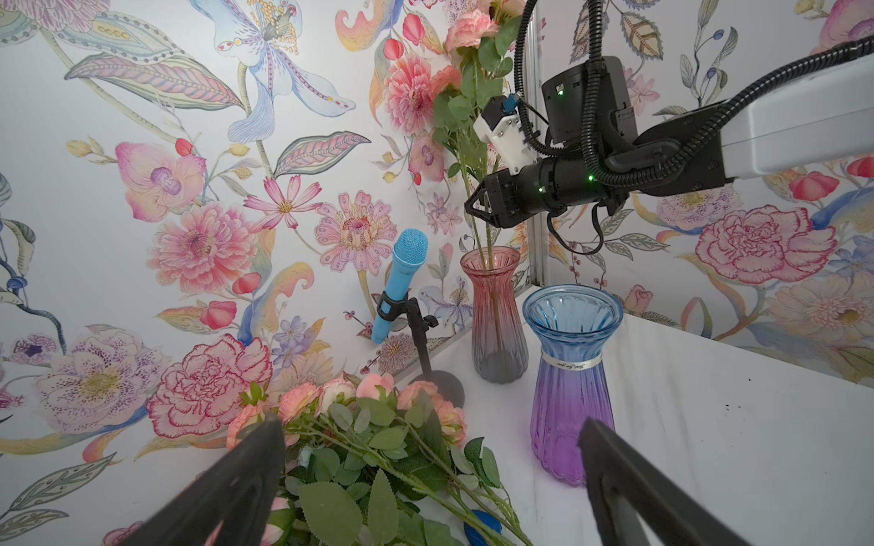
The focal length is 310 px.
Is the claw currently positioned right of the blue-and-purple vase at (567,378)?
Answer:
No
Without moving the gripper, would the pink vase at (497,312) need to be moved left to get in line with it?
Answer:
Yes
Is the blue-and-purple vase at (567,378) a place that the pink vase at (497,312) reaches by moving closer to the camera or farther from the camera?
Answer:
Closer
